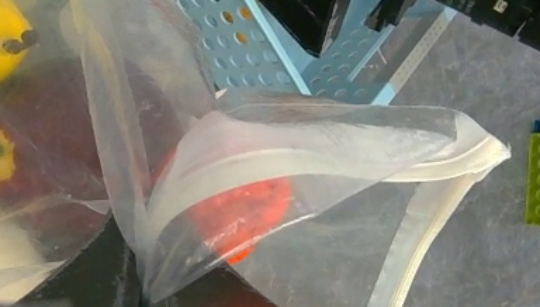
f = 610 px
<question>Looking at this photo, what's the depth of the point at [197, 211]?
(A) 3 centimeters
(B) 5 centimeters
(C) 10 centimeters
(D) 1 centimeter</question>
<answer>(C) 10 centimeters</answer>
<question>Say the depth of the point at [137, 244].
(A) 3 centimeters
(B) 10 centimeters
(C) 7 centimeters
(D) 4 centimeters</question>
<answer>(B) 10 centimeters</answer>
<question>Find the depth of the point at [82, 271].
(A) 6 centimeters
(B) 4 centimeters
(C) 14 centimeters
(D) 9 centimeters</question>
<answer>(D) 9 centimeters</answer>
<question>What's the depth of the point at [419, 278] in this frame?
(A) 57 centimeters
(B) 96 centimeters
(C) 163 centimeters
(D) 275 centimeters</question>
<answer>(A) 57 centimeters</answer>
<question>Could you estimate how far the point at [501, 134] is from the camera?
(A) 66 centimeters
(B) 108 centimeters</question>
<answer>(A) 66 centimeters</answer>
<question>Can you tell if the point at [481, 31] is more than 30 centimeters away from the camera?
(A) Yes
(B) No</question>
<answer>(A) Yes</answer>
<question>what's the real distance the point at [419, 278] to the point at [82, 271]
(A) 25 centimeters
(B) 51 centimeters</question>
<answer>(B) 51 centimeters</answer>
